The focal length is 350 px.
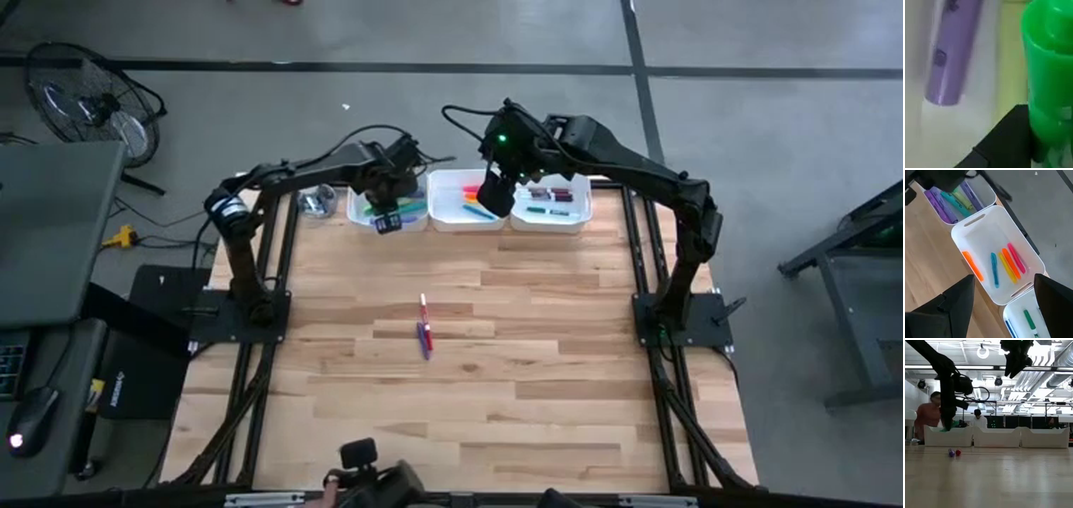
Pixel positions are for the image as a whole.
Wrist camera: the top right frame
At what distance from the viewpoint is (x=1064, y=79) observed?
6.7cm

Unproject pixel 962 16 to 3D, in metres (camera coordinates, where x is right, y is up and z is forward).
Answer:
(-0.011, 0.030, 0.157)

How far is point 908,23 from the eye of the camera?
15.8 centimetres

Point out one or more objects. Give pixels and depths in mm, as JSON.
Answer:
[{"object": "green marker", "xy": [1062, 73], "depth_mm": 66}]

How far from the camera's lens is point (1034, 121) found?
0.083m

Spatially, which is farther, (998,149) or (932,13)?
(932,13)

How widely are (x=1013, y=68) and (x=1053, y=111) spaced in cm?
8.3

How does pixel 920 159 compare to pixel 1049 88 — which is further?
pixel 920 159

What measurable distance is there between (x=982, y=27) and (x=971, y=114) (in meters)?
0.048

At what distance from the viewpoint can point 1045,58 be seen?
6.5 cm

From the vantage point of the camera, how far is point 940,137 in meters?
0.192

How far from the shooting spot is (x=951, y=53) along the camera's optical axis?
164 mm

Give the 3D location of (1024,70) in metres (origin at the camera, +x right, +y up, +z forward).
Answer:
(0.016, 0.006, 0.157)

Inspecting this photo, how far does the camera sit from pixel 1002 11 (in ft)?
0.499

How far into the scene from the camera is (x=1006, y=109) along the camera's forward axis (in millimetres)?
164

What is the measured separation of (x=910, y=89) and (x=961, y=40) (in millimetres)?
36

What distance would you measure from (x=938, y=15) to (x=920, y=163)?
79mm

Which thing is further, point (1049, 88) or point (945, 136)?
point (945, 136)
